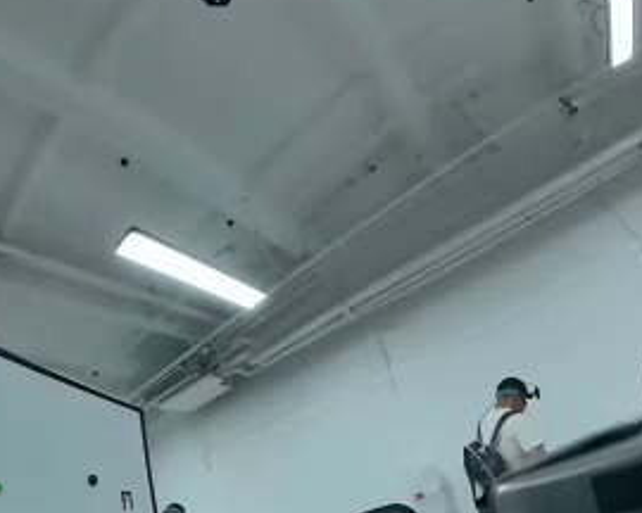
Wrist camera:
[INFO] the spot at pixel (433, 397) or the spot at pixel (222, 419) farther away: the spot at pixel (222, 419)
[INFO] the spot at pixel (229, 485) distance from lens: 3.38 meters
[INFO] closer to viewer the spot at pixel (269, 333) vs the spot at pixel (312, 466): the spot at pixel (312, 466)
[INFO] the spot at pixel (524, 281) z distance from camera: 3.25 meters
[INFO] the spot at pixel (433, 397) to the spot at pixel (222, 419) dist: 2.47 meters
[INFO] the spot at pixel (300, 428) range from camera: 3.40 meters
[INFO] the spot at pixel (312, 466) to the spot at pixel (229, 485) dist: 1.12 meters
